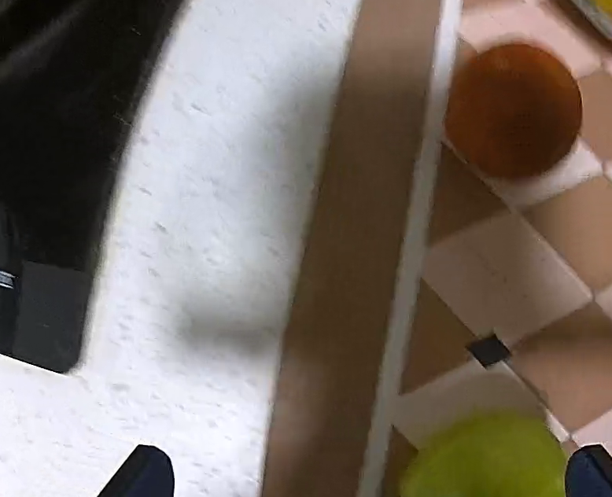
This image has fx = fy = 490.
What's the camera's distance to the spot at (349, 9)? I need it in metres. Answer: 0.218 m
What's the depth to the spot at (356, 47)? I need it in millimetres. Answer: 212 mm
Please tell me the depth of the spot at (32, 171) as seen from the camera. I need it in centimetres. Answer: 21.9 cm
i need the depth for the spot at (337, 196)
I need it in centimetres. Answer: 20.0 cm
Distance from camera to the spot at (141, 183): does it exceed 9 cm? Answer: yes
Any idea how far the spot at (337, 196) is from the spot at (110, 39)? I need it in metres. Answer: 0.153 m
